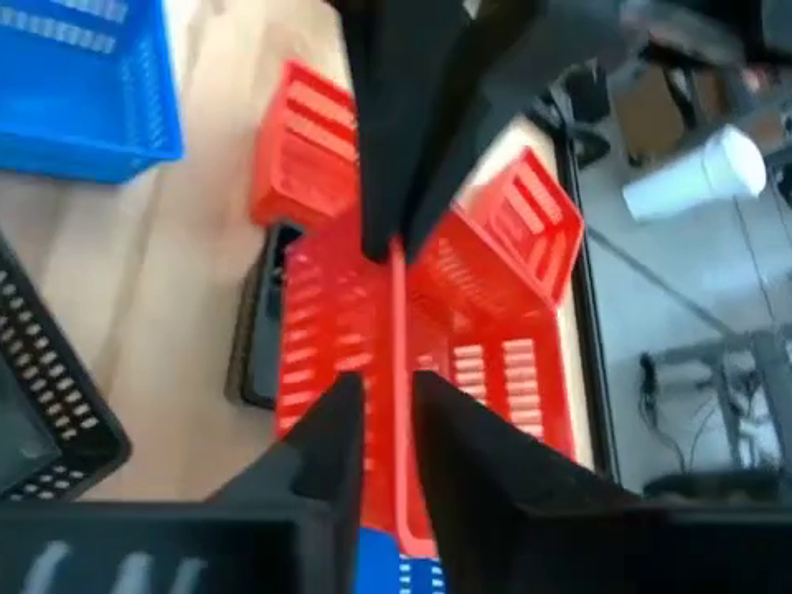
Operator: The black basket at 251,390 doesn't move. Which way, right or left, does the blue basket at 23,84 need to travel in the image to reach it?
Robot: Right
Operator: As the camera sees it, how much left or right, up or down, and forward or back does the blue basket at 23,84 need to travel to get to the red basket at 306,167?
Robot: 6.1 inches to the right, 0.8 inches down, 4.5 inches forward
Operator: Taking the red basket at 306,167 as the reference, is the black basket at 251,390 closer or farther from the camera's point of view?
Robot: Closer
Operator: In this photo, would you say the red basket at 306,167 is down or up from the black basket at 251,390?
Robot: Up
